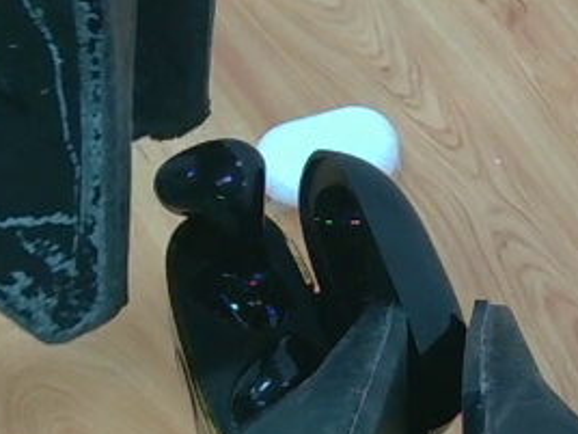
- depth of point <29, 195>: 4.4 inches
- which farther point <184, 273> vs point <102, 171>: Point <184, 273>
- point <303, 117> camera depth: 18.0 inches
